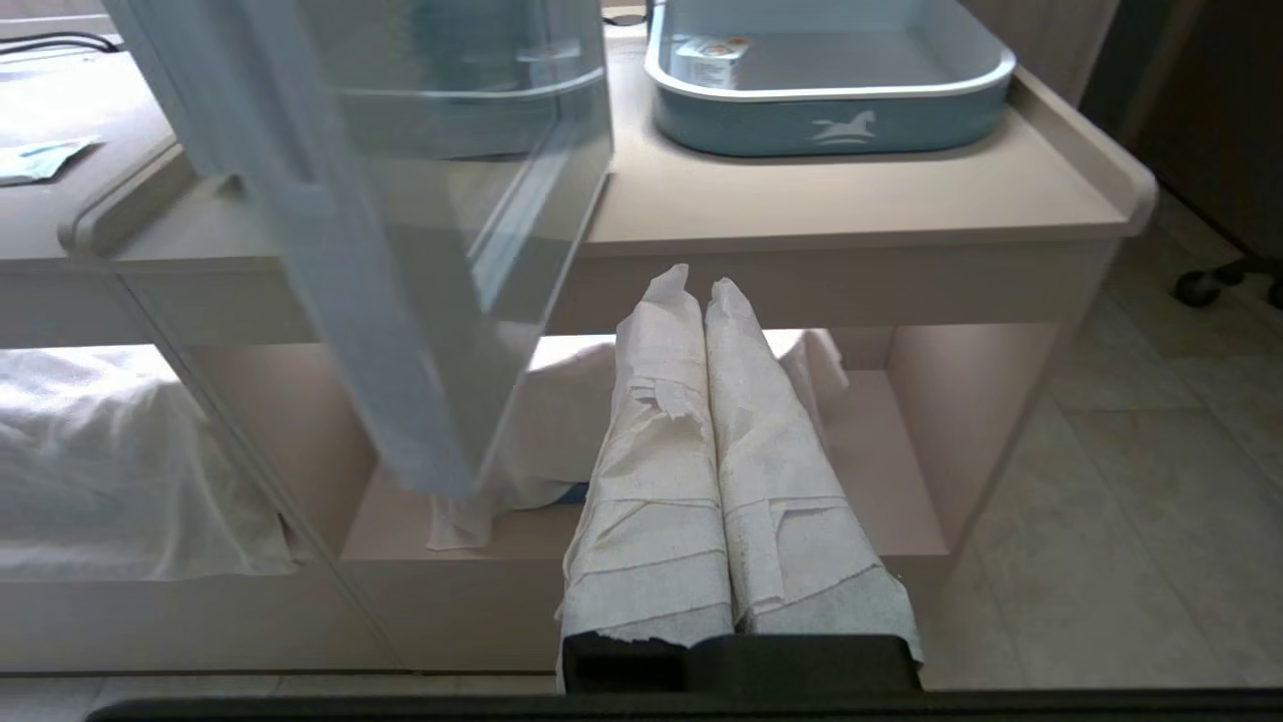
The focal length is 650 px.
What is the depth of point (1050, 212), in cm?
51.2
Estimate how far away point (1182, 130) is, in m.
2.080
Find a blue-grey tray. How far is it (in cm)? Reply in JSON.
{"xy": [833, 99], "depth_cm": 57.0}
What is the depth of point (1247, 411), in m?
1.471
